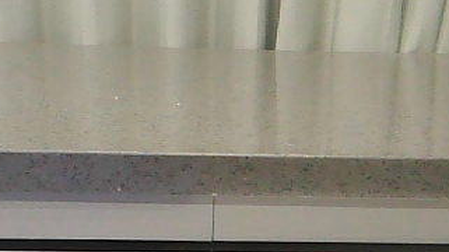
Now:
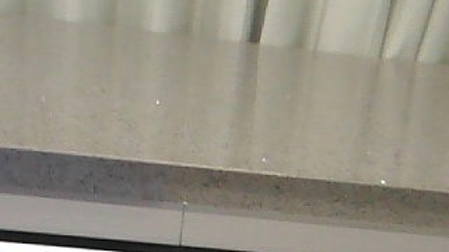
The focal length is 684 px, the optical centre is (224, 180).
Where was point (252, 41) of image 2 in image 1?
[268, 49]
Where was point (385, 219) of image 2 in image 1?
[420, 194]
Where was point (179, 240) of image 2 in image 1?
[211, 235]
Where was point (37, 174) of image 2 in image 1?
[63, 177]
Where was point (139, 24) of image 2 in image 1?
[154, 42]
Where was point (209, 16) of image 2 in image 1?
[222, 27]
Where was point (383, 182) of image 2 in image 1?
[414, 155]
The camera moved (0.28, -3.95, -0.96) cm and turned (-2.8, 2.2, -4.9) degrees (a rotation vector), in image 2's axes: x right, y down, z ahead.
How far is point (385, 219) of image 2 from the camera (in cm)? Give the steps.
Same point in image 1: (420, 194)
Lens distortion: small
With the camera's turn undone = (420, 194) rotated by (2.8, -2.2, 4.9) degrees = (391, 176)
Shift in y = 176 − 219 = -43 px
Pixels from centre = 176 − 180 = -4 px
Depth = (focal length × move down − pixels from centre × move ahead) ÷ shift = (684 × (-3.95) − (-4) × (-0.96)) ÷ (-43) = (-2701.8 − 3.84) ÷ (-43) = -2705.64 ÷ (-43) = 62.9 cm
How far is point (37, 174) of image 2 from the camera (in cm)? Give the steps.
Same point in image 1: (63, 177)
Lens distortion: small
With the camera's turn undone = (63, 177) rotated by (2.8, -2.2, 4.9) degrees = (37, 128)
Shift in y = 128 − 174 = -46 px
Pixels from centre = 128 − 180 = -52 px
Depth = (focal length × move down − pixels from centre × move ahead) ÷ shift = (684 × (-3.95) − (-52) × (-0.96)) ÷ (-46) = (-2701.8 − 49.92) ÷ (-46) = -2751.72 ÷ (-46) = 59.8 cm
